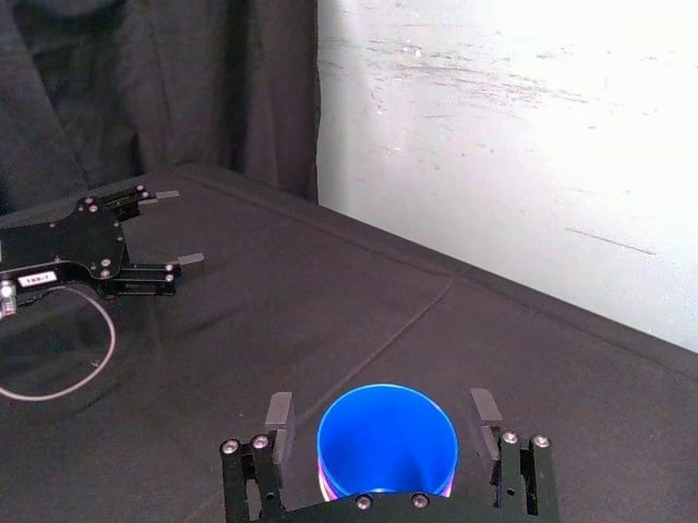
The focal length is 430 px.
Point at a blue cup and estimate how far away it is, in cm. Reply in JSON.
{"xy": [386, 440], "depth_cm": 23.4}
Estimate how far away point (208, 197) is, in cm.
67.2
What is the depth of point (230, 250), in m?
0.539
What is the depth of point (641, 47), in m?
0.518
